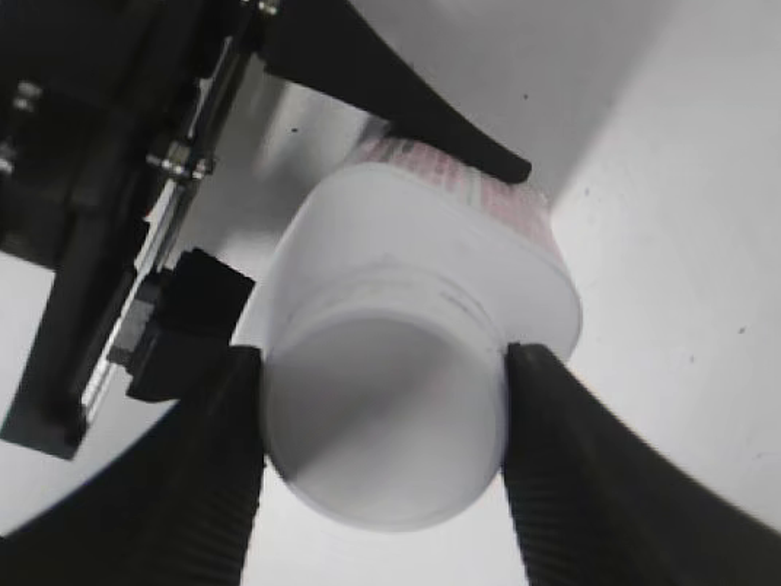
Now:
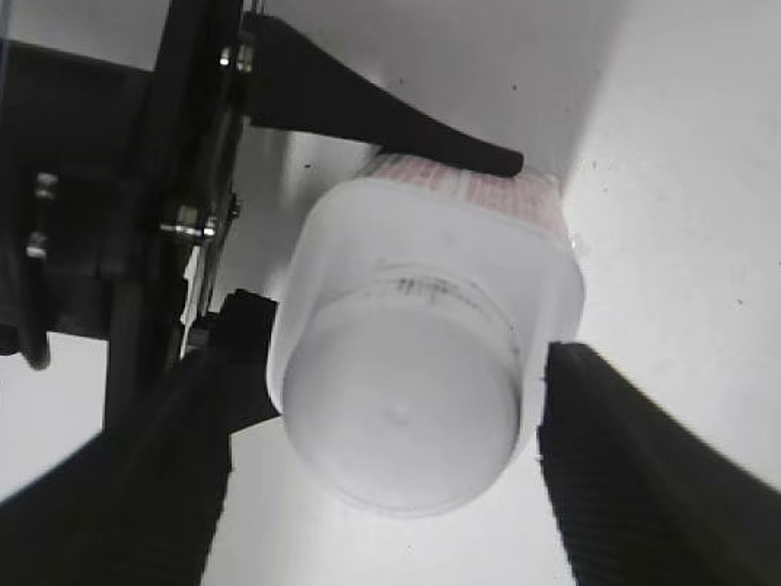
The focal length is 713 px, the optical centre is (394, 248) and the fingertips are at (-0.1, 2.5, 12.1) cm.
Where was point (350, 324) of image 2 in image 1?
[347, 321]
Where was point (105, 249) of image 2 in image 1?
[80, 178]
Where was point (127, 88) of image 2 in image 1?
[133, 7]
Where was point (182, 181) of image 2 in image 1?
[177, 119]
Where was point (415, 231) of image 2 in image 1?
[426, 231]
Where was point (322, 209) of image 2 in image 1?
[328, 188]
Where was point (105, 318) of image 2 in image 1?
[60, 248]
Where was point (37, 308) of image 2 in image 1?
out of view
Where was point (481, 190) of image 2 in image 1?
[492, 200]
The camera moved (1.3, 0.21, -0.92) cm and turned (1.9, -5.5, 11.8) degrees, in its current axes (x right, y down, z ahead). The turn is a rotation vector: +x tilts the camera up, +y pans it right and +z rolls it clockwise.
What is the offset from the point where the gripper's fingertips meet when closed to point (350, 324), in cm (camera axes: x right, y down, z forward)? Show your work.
Same point in image 1: (347, 321)
Lens distortion: small
Without the rotation = (347, 321) rotated by (-1.9, 5.5, -11.8) degrees = (433, 346)
Disparity in x = 433 - 350 = 83 px
Pixels from centre = 433 - 394 = 39 px
Depth = (focal length * move right - pixels from centre * move ahead) / disparity = (713 * 1.3 - 39 * (-0.92)) / 83 = (926.9 - (-35.88)) / 83 = 962.78 / 83 = 11.6 cm
Right of the camera = (x - centre x) * depth / focal length = (350 - 394) * 11.6 / 713 = -0.7 cm
Down from the camera = (y - centre y) * depth / focal length = (324 - 248) * 11.6 / 713 = 1.2 cm
From the fingertips = (right, down, depth) - fingertips = (-0.7, 1.2, 11.6) - (-0.1, 2.5, 12.1) = (-0.6, -1.3, -0.5) cm
If I closed now, would that point be between the fingertips? maybe
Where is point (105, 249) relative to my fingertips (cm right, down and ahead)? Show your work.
Same point in image 1: (80, 178)
Lens distortion: small
Without the rotation = (80, 178) rotated by (-1.9, 5.5, -11.8) degrees = (154, 260)
Disparity in x = 154 - 105 = 49 px
Pixels from centre = 154 - 394 = -240 px
Depth = (focal length * move right - pixels from centre * move ahead) / disparity = (713 * 1.3 - (-240) * (-0.92)) / 49 = (926.9 - 220.8) / 49 = 706.1 / 49 = 14.4 cm
Right of the camera = (x - centre x) * depth / focal length = (105 - 394) * 14.4 / 713 = -5.8 cm
Down from the camera = (y - centre y) * depth / focal length = (249 - 248) * 14.4 / 713 = 0.0 cm
From the fingertips = (right, down, depth) - fingertips = (-5.8, 0.0, 14.4) - (-0.1, 2.5, 12.1) = (-5.7, -2.5, 2.3) cm
If I closed now, would that point be between the fingertips? no
